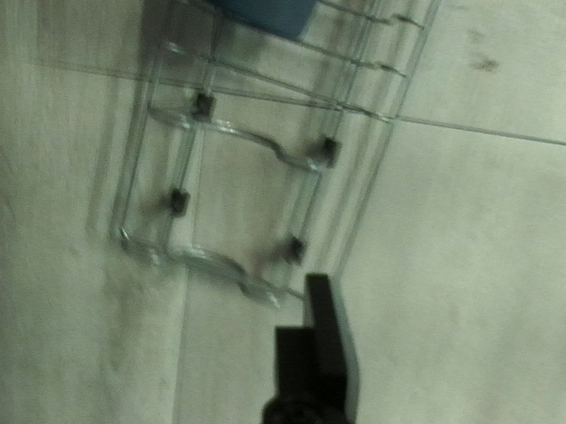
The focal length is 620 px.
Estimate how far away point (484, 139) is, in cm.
43.5
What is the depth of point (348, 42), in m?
0.425
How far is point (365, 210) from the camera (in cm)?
46.0
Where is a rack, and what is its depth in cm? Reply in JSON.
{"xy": [146, 215], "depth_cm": 47.9}
